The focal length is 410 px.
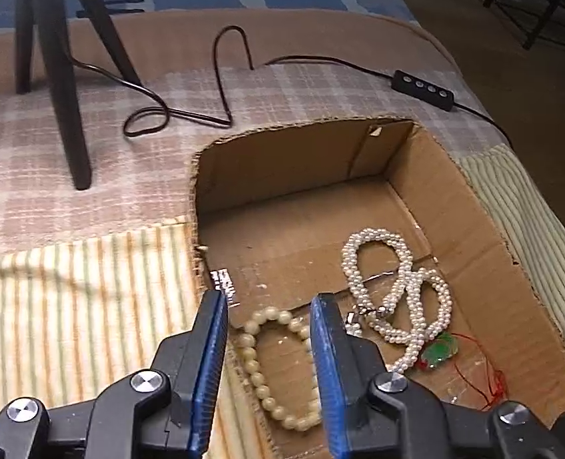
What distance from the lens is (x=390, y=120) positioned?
0.872 ft

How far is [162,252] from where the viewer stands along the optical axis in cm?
24.8

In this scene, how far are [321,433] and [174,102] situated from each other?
0.880 feet

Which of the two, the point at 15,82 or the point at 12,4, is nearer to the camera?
the point at 15,82

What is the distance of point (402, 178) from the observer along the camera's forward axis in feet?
0.980

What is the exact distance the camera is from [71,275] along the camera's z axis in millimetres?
221

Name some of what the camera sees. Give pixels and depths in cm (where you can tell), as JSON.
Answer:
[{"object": "bead bracelet", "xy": [264, 380]}, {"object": "pearl necklace", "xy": [398, 293]}, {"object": "black tripod", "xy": [51, 46], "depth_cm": 20.4}]

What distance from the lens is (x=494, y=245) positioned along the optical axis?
0.240 meters

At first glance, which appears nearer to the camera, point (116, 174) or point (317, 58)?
point (116, 174)

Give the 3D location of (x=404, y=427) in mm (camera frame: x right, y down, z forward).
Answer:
(23, 38, 69)

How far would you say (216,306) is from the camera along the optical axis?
10.9cm

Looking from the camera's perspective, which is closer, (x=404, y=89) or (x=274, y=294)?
(x=274, y=294)

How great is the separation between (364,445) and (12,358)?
0.209m

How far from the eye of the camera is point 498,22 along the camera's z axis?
1.476 meters

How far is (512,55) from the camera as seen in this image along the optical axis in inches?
52.05

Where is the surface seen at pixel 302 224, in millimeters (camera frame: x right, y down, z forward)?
(14, -3, 275)

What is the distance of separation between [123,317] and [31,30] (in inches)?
8.70

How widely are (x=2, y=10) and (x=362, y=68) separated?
43.2 cm
